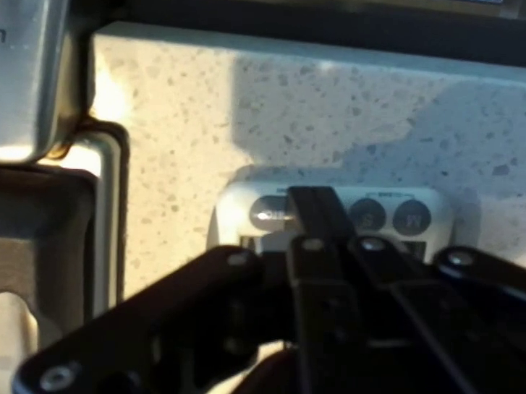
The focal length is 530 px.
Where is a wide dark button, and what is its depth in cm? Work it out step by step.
Location: (412, 219)
Edge pixels: (393, 227), (428, 209)
Size in pixels = √((428 - 393)² + (227 - 209)²) = 39 px
Real size ≈ 1.3 cm
Distance from the camera = focal length · real size / size in pixels = 530 · 1.3 / 39 = 17.7 cm
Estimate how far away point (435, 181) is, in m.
0.184
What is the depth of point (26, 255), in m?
0.153
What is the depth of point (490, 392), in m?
0.074
